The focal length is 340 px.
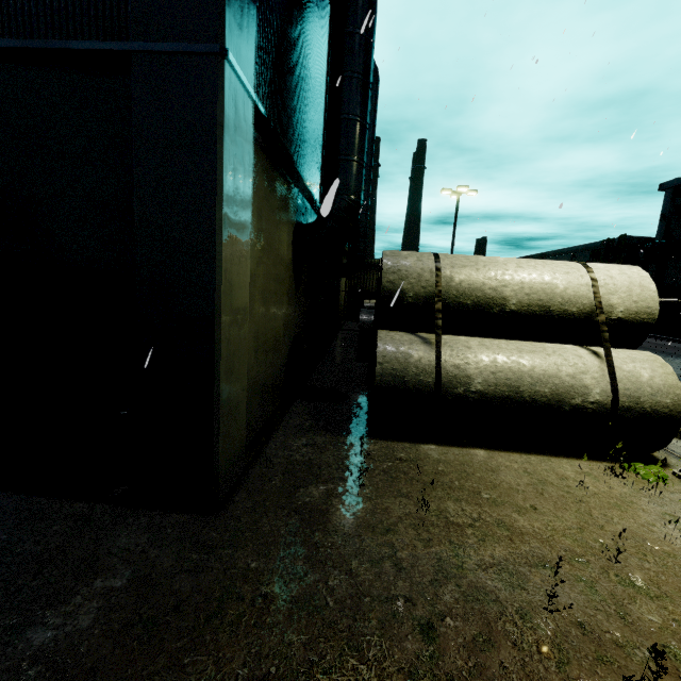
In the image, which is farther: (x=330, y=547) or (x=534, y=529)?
(x=534, y=529)

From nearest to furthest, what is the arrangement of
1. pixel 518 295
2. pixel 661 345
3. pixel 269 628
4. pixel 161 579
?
pixel 269 628 → pixel 161 579 → pixel 518 295 → pixel 661 345

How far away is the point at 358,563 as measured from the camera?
3572 millimetres

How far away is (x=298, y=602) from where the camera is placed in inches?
121

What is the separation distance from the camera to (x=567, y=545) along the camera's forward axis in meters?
4.05

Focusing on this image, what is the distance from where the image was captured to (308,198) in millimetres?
8898

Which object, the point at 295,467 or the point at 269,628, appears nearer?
the point at 269,628

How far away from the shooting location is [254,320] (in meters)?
5.70

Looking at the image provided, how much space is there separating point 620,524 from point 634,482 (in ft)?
5.20

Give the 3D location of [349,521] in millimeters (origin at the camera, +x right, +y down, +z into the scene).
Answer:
(111, 2233, 4191)

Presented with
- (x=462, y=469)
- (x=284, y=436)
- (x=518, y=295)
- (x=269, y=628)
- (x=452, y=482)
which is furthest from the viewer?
(x=518, y=295)

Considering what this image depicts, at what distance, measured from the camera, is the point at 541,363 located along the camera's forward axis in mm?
6391

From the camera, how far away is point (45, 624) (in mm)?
2750

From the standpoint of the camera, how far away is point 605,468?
5738 millimetres

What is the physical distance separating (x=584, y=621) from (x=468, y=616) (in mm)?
1068

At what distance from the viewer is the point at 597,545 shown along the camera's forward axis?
4.09 metres

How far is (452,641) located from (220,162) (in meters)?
4.96

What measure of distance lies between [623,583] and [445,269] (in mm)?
5441

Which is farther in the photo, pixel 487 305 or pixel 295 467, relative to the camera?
pixel 487 305

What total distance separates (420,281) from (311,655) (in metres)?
6.06

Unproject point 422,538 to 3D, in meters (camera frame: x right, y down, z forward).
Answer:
(0.97, 2.33, 3.99)

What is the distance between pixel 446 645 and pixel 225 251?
425 centimetres

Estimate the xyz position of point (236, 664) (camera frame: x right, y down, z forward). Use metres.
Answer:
(-0.78, 2.43, 2.56)
